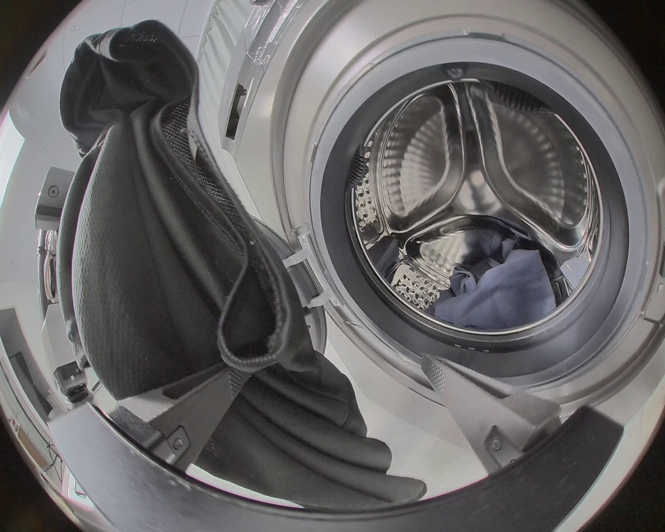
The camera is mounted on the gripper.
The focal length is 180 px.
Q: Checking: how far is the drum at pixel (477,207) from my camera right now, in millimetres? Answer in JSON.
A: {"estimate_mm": 291}
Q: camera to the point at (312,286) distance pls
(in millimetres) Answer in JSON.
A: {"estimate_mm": 289}
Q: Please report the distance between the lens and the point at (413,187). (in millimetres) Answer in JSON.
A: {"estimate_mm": 386}
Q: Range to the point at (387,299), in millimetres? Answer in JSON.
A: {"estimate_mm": 285}
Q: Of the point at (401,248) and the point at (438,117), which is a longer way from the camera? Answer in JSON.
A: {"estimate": "point at (401,248)"}
